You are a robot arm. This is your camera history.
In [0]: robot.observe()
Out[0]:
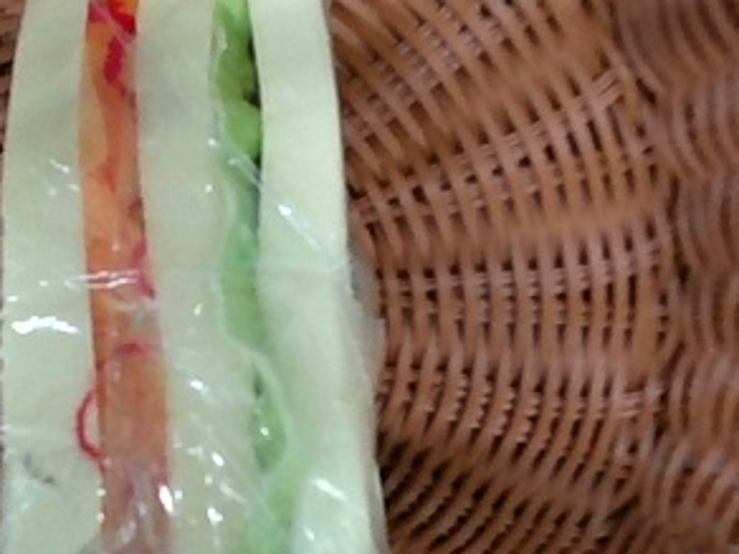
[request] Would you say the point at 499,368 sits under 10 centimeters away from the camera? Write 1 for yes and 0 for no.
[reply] 0
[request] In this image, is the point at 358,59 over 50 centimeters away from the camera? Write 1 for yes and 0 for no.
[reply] 0
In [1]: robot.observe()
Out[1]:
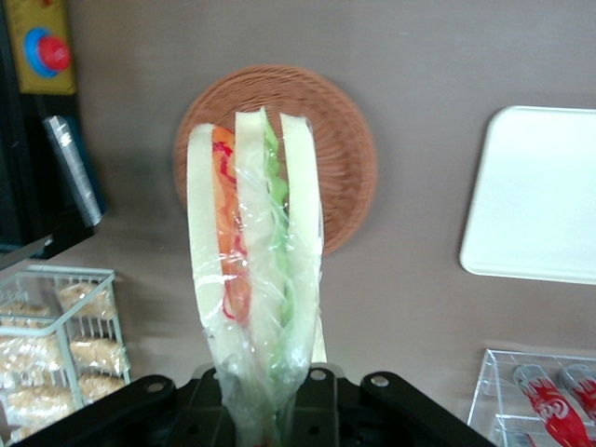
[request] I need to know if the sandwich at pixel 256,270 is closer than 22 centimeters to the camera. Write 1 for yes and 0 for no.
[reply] 1
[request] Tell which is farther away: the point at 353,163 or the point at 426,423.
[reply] point at 353,163
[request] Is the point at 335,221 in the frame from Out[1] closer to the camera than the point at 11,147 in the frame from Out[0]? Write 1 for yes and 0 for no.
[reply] 0
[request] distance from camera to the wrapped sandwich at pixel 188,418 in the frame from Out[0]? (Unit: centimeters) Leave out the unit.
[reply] 12.7
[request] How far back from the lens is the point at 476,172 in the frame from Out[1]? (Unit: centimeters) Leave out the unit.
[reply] 54.5
